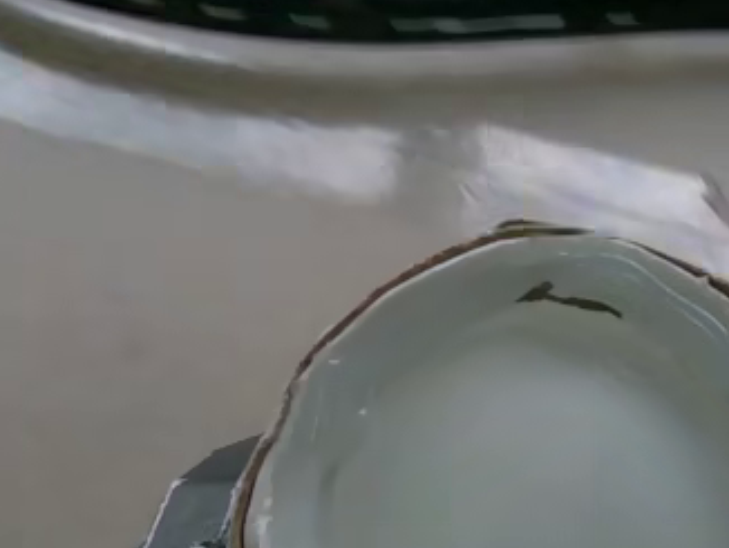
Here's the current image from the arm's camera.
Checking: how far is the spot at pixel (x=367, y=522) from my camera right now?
The depth is 73 millimeters.

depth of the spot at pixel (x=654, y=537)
70 millimeters, roughly.

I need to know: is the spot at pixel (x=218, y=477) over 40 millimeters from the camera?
Yes

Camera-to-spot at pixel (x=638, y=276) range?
Close to 76 millimeters.

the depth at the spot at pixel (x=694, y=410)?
Roughly 74 millimeters from the viewpoint.

